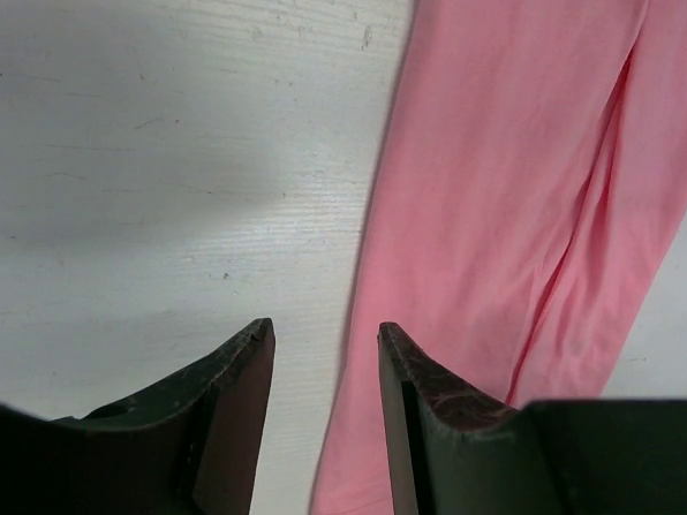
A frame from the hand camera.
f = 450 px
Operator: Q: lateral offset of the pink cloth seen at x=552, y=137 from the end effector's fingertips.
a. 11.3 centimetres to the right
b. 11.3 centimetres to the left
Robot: a.
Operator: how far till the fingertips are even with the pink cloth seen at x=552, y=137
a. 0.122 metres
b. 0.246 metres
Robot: a.
